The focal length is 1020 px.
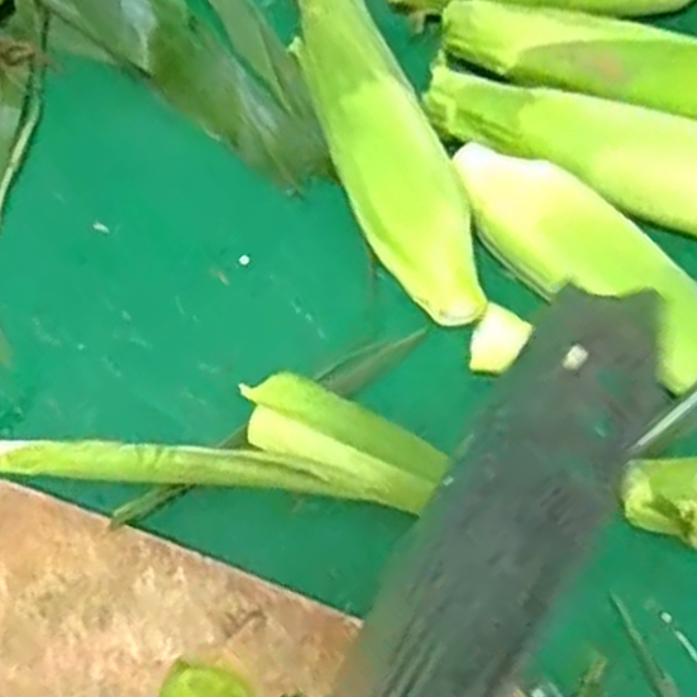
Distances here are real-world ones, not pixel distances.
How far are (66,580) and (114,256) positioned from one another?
0.193 meters

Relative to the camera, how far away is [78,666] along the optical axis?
0.464 meters

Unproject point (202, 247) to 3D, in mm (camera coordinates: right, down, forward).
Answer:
(-84, -57, 585)

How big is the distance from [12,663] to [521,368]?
0.904ft

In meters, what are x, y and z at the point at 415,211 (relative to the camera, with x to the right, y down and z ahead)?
(0.036, -0.074, 0.567)

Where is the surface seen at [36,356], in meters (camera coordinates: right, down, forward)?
(-0.171, 0.004, 0.552)

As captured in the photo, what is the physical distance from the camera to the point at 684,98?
0.623 meters

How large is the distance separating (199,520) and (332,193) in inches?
8.13

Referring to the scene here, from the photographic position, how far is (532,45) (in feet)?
2.048

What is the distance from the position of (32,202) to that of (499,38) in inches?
11.45

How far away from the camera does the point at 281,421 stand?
0.512 metres

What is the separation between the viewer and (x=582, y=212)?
57.0 centimetres

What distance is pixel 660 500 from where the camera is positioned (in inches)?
20.18

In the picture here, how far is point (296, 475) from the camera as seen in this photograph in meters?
0.502

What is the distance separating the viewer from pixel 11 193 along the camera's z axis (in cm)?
58.8

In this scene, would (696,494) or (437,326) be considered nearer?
(696,494)

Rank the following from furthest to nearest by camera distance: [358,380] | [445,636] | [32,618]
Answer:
[358,380], [32,618], [445,636]

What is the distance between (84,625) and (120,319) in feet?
0.580

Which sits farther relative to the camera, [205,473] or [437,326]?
[437,326]

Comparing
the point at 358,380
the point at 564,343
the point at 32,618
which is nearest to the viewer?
the point at 564,343

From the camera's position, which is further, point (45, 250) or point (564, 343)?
point (45, 250)

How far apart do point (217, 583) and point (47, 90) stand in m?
0.319

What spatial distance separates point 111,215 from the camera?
588 mm
